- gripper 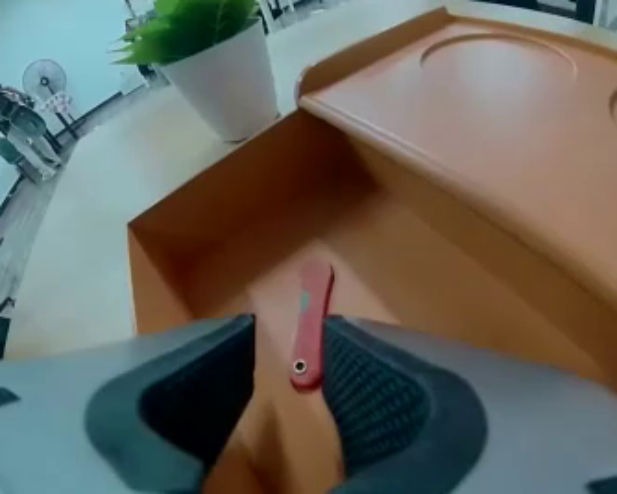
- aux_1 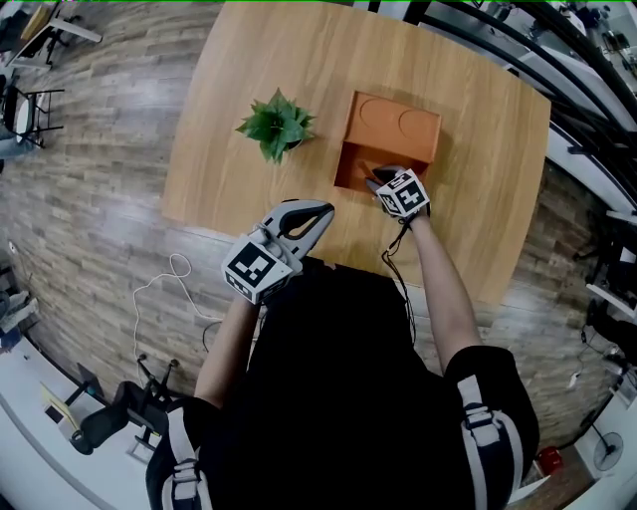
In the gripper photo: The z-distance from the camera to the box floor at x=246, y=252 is 17.5 centimetres.
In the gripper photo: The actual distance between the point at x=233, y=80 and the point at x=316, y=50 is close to 25.2 centimetres.
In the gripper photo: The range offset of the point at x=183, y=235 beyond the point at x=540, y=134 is 7.6 centimetres.
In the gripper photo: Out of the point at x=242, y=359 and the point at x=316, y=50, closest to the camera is the point at x=242, y=359.
